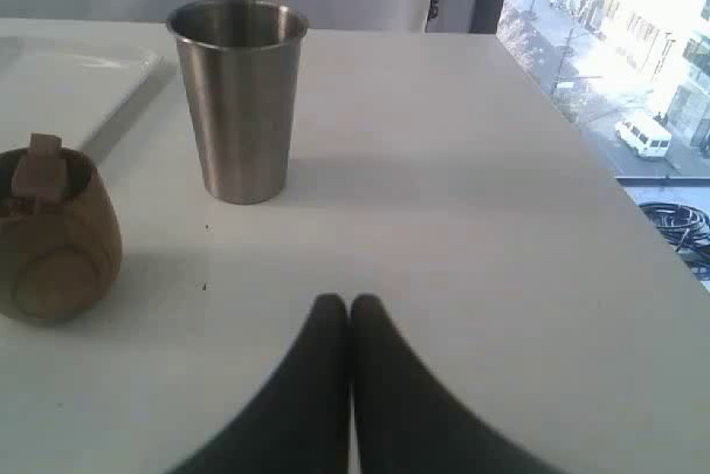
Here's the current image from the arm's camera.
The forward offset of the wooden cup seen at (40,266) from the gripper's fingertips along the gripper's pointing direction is 0.158m.
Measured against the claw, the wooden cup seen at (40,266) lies left.
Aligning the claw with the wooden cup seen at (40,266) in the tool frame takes 0.145m to the left and 0.058m down.
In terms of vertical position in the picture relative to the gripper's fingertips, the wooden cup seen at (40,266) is further up.
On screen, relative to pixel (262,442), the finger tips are higher.
